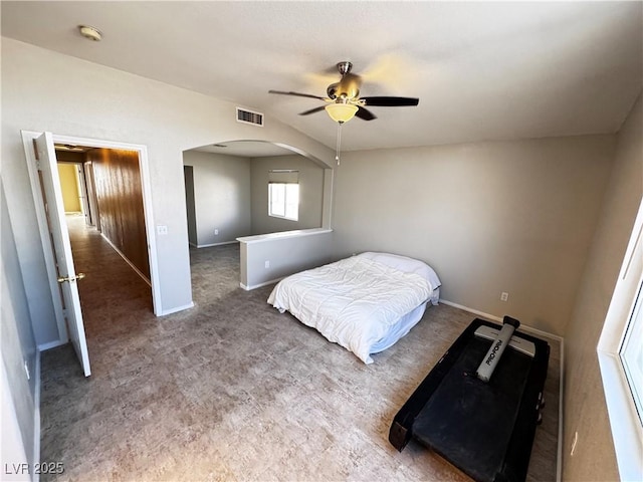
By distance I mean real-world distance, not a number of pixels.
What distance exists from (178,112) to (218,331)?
2505mm

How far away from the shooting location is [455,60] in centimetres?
203

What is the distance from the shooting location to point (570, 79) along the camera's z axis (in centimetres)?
203

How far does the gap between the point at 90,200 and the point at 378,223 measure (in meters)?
9.09

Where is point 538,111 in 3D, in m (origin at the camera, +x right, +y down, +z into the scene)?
(2.10, -1.25, 2.52)

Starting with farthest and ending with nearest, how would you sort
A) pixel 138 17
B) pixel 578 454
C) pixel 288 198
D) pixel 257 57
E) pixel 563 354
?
pixel 288 198 > pixel 563 354 > pixel 257 57 > pixel 138 17 > pixel 578 454

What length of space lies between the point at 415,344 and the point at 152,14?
3611 millimetres

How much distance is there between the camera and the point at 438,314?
11.7 feet

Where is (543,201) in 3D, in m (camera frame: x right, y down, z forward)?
(2.58, -0.46, 3.03)

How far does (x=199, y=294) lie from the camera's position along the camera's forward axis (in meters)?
3.82

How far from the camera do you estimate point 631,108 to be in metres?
2.17

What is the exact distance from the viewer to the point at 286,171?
6.11 metres

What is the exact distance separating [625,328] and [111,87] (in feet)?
14.0

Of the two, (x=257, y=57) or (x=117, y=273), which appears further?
(x=117, y=273)

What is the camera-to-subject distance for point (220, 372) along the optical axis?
2.32 meters

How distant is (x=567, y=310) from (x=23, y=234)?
18.2ft

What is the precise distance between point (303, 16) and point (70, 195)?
42.3 ft

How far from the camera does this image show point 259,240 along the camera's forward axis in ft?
13.3

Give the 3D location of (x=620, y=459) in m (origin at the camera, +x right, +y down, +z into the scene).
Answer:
(1.01, 0.74, 0.88)

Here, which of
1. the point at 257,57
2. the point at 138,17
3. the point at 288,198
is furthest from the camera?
the point at 288,198

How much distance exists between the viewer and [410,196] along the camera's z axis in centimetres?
405

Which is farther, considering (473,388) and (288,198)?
(288,198)

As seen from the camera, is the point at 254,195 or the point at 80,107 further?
the point at 254,195
